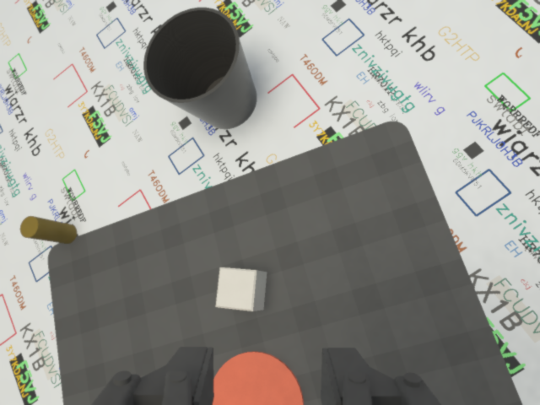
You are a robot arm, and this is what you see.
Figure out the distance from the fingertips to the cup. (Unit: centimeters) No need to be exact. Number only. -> 35
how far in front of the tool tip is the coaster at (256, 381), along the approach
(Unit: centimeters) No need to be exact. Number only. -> 21
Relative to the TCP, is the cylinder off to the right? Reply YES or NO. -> NO.
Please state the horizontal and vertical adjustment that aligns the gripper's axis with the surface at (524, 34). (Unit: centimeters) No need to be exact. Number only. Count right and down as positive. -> (23, -16)
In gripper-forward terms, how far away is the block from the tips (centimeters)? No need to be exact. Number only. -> 21
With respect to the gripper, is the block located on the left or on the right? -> left
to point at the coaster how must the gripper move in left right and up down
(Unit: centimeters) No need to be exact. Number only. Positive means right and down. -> (-1, 14)
